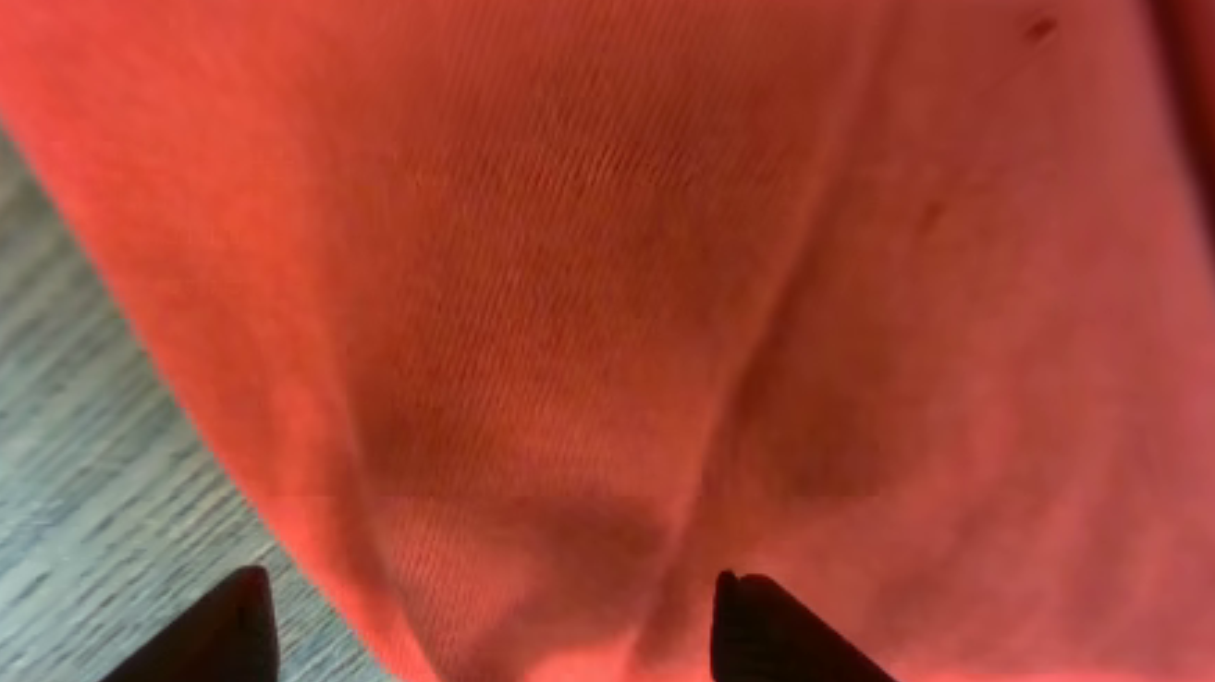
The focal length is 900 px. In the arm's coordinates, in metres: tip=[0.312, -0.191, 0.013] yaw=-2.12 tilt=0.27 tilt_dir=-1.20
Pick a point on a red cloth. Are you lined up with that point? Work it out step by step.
Red cloth: pixel (725, 176)
Where the gripper would land: (490, 528)
Offset right in the image ~ 0.029 m
Offset up in the image ~ 0.045 m
Image right, in the arm's axes = (cos(yaw), sin(yaw)) = (cos(-2.12), sin(-2.12)) = (-0.522, -0.853)
Image up, in the arm's axes = (-sin(yaw), cos(yaw)) = (0.853, -0.522)
Move = offset right * image right + offset up * image up = 0.029 * (-0.522, -0.853) + 0.045 * (0.853, -0.522) = (0.023, -0.048) m
New position = tip + move = (0.312, -0.191) + (0.023, -0.048) = (0.335, -0.239) m
Distance to move = sqrt(0.023**2 + (-0.048)**2) = 0.053 m
Lined up (within 0.02 m)? 0.053 >= 0.02, so no
